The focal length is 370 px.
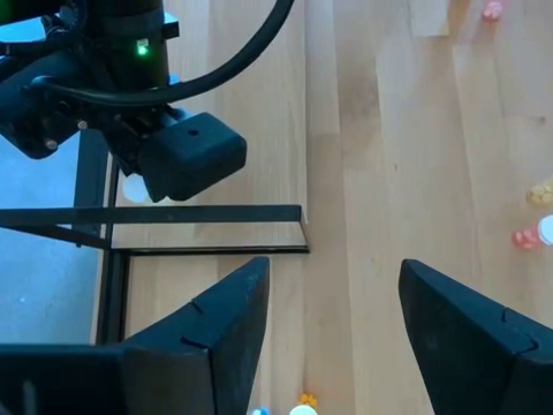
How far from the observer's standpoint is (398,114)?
43.9 cm

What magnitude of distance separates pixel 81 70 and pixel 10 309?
130.5cm

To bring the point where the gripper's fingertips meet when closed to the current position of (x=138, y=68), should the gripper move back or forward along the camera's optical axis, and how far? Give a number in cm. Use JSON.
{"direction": "forward", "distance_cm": 12.5}

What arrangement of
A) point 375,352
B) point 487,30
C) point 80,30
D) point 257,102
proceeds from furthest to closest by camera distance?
point 487,30 → point 257,102 → point 375,352 → point 80,30

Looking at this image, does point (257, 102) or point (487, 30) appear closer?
point (257, 102)

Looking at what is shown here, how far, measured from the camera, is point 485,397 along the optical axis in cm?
6.2

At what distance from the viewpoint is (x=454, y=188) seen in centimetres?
40.7

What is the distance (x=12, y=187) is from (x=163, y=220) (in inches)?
55.55

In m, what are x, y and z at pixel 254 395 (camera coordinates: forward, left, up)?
(0.379, 0.022, -0.192)

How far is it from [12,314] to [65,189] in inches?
16.74

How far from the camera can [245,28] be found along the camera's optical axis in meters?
0.440

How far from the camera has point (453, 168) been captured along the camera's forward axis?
413 mm

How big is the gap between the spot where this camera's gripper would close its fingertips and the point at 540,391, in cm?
6.3

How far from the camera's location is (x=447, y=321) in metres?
0.074

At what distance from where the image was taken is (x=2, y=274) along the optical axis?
4.162ft

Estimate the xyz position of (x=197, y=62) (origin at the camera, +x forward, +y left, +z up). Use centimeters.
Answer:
(43.4, 8.9, 16.6)

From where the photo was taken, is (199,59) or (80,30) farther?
(199,59)

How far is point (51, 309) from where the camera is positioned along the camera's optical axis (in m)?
1.209

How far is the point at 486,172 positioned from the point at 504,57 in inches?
6.15

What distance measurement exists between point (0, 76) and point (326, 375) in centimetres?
35.5

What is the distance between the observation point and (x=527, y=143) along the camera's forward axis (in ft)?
1.344

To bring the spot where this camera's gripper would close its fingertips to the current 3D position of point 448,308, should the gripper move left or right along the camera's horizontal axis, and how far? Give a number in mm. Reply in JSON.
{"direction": "right", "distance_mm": 18}

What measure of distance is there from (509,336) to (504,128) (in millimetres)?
440

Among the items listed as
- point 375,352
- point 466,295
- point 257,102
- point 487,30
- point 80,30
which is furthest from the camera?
point 487,30

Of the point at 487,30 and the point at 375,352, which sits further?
the point at 487,30

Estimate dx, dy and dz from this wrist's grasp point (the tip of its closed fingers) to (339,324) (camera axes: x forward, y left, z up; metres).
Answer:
(0.278, -0.049, -0.103)

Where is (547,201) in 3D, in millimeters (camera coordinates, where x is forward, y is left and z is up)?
(381, -293, 7)
